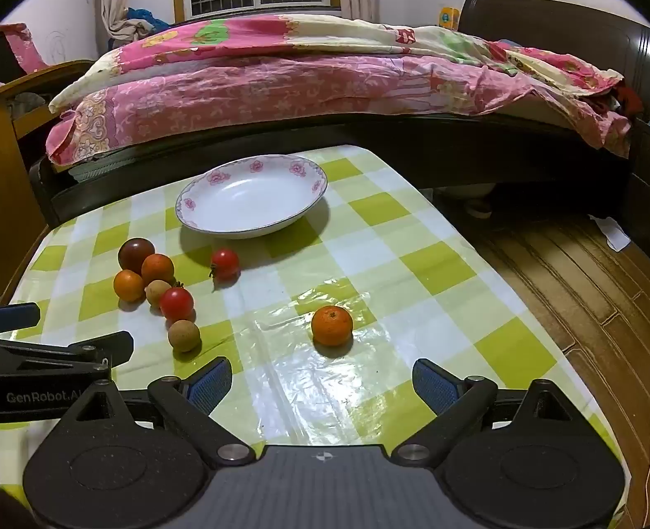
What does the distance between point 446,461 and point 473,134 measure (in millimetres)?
644

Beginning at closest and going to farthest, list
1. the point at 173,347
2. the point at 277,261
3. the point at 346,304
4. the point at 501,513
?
the point at 501,513 < the point at 173,347 < the point at 346,304 < the point at 277,261

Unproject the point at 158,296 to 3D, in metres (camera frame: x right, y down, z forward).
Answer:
(-0.148, 0.026, 0.243)

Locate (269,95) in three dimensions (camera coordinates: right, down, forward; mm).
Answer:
(-84, -257, 409)

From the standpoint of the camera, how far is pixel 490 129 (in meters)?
0.540

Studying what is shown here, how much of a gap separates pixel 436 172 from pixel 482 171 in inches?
5.34

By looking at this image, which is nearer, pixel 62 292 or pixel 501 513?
pixel 501 513

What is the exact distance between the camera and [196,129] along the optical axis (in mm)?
400

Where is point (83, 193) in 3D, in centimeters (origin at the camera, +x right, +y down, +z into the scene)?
(-39.2, -12.5, 37.6)

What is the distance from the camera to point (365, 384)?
197 mm

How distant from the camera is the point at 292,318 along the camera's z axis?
24.3cm

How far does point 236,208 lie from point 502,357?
32.1 centimetres

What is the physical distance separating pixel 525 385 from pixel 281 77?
48.3 centimetres

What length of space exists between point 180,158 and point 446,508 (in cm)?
49.1

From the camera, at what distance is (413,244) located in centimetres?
30.2

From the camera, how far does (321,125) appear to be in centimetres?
45.6

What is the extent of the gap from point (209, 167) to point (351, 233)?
10.40 inches

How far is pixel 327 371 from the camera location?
0.206m

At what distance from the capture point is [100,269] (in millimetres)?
293

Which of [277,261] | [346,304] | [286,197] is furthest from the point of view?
[286,197]

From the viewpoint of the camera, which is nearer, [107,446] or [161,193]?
[107,446]

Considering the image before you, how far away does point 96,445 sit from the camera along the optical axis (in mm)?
43
